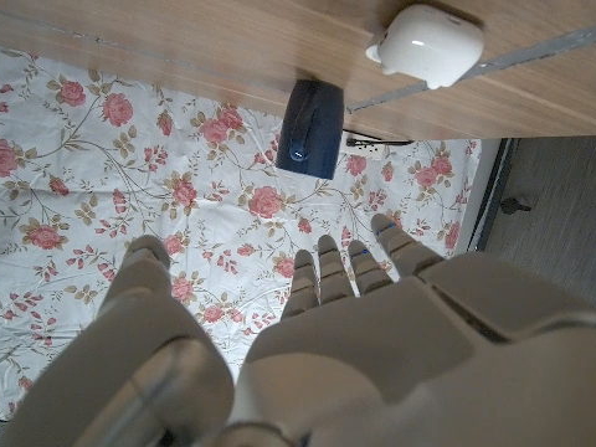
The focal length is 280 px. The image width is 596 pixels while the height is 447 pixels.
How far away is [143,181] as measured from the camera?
656 millimetres

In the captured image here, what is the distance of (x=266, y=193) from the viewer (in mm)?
718

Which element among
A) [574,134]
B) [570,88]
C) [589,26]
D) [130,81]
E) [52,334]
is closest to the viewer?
[589,26]

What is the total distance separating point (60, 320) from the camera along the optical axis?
69.7 centimetres

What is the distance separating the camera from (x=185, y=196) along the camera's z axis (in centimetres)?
68.0

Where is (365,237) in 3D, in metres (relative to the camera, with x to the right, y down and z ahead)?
(0.197, 0.039, 0.807)

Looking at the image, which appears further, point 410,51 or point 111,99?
point 111,99

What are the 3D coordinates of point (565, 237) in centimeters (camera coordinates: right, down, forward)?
(128.3, 6.4, 133.0)

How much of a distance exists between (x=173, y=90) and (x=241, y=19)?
47.0 centimetres

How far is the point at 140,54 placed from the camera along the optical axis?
0.382 metres

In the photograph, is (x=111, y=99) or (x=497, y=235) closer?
(x=111, y=99)

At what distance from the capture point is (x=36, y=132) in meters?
0.597

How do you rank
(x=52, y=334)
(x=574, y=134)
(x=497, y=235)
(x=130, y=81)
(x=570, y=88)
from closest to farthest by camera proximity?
1. (x=570, y=88)
2. (x=574, y=134)
3. (x=130, y=81)
4. (x=52, y=334)
5. (x=497, y=235)

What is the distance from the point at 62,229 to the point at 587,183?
1.989m

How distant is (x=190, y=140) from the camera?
2.141 ft

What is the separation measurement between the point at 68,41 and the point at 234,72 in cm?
24.8

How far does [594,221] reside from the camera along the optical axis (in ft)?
4.052

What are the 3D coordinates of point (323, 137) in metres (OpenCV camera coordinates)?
(0.030, -0.093, 0.329)

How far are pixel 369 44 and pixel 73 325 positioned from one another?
88.7 cm

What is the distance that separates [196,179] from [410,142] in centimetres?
50.4

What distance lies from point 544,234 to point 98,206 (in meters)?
1.898

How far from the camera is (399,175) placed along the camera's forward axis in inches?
30.98
